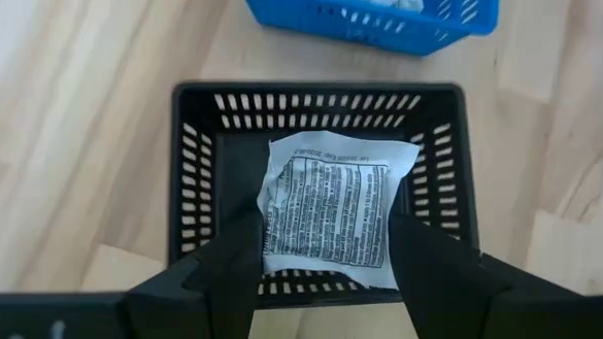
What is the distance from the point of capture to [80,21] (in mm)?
220

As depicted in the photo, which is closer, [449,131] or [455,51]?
[449,131]

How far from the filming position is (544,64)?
252 millimetres

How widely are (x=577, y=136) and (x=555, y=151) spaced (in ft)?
0.07

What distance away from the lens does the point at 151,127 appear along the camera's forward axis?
8.49 inches

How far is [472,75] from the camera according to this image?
0.800ft

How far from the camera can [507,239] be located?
23.1cm

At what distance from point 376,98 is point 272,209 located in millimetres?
112

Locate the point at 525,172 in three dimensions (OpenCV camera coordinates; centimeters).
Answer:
(16.0, 0.2, 23.8)

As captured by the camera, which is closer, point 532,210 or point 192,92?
point 192,92

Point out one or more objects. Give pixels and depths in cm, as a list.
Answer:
- small white sachet (328,189): 10.3 cm

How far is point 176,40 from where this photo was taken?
0.23 m

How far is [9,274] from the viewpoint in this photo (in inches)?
7.68

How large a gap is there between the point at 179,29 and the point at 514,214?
265mm

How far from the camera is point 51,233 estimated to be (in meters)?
0.20

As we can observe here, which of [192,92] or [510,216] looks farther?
[510,216]

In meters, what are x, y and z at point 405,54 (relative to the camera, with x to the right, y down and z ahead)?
(0.075, -0.083, 0.240)

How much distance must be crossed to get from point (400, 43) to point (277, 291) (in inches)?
6.87
